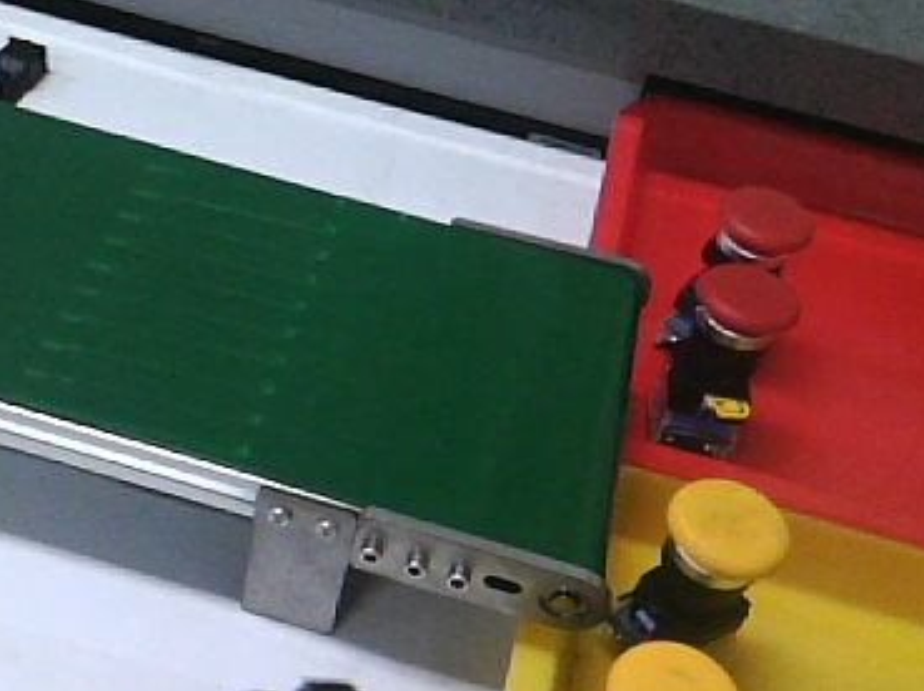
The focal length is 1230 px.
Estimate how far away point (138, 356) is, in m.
0.415
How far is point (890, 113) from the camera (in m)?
0.570
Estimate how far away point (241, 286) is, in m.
0.442
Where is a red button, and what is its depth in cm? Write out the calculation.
Position in the image: (742, 296)
Endpoints: (697, 300), (797, 300)
Size in pixels = 797 - 697 = 100 px
True size ≈ 3.6 cm
Depth = focal length × true size / size in pixels = 1230 × 3.6 / 100 = 44.3 cm
